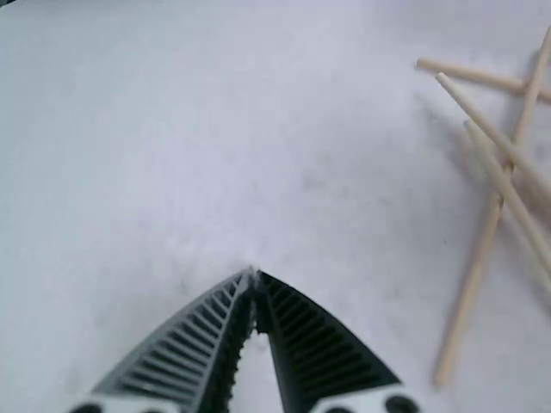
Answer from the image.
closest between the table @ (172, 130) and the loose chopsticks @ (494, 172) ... loose chopsticks
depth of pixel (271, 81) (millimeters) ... 257
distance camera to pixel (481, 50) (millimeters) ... 218
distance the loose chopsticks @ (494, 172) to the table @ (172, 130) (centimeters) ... 19.5
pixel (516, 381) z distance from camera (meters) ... 0.153
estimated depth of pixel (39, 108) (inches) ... 12.7
